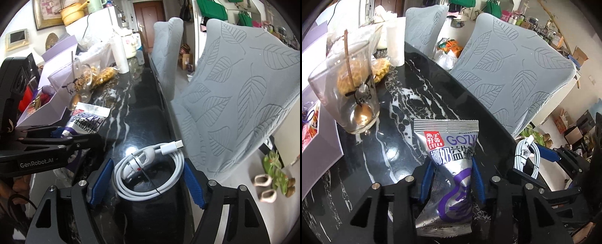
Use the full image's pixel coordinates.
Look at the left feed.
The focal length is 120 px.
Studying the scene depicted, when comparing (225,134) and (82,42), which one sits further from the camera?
(82,42)

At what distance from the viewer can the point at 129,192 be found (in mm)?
93

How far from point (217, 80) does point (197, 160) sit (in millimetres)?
280

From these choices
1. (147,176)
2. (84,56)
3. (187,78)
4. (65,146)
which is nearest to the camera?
(65,146)

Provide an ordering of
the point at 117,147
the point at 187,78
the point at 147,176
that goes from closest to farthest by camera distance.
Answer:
the point at 147,176
the point at 117,147
the point at 187,78

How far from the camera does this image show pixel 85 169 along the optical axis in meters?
0.140

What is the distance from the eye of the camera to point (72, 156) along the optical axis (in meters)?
0.125

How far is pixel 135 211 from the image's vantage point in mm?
100

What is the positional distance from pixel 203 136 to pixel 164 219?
0.324 metres

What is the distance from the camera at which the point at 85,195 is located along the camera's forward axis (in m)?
0.061

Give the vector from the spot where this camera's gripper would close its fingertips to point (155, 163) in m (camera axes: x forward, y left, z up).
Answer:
(0.005, -0.009, -0.006)

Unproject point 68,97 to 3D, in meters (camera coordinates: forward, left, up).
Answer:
(0.209, 0.180, 0.069)

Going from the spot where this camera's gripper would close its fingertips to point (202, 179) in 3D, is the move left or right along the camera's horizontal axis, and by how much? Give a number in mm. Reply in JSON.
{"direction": "right", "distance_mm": 41}

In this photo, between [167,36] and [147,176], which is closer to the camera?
[147,176]

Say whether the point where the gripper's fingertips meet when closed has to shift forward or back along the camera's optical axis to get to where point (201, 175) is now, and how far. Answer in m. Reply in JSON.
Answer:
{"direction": "back", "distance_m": 0.048}

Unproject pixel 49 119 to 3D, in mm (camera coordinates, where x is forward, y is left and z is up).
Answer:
(219, 253, 23)

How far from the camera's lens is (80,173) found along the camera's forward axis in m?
0.136

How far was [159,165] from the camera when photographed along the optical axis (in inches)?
5.20

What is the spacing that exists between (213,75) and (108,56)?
38.4 centimetres

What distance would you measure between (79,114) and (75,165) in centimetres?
7.4

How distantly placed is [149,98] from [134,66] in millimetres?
233

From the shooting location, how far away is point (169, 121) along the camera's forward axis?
0.603 ft

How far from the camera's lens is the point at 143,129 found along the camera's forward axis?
6.91 inches

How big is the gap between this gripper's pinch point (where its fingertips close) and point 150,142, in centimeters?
3.3

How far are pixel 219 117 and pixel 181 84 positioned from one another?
1501 mm

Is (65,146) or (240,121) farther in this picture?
(240,121)

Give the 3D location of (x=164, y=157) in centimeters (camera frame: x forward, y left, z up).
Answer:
(13.9, -2.1, -3.6)
